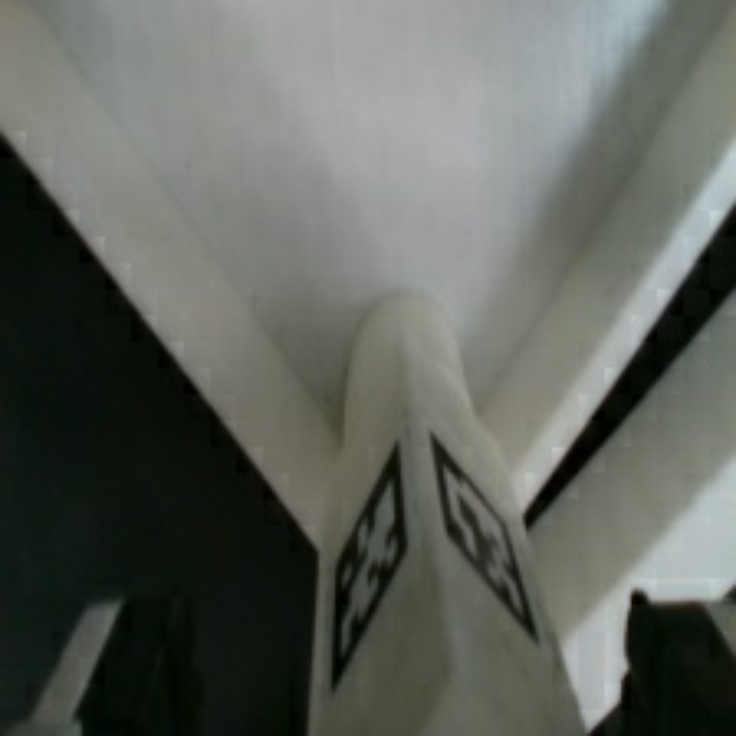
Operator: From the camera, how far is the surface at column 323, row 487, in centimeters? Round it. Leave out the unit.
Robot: 13
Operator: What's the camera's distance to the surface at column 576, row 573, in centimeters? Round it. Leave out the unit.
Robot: 15
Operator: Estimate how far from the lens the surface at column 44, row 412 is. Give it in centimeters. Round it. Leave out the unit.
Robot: 15
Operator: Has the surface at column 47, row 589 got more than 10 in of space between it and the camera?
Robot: no
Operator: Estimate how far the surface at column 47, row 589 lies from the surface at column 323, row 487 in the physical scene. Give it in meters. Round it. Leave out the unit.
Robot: 0.10
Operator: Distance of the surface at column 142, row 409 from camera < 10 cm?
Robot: no
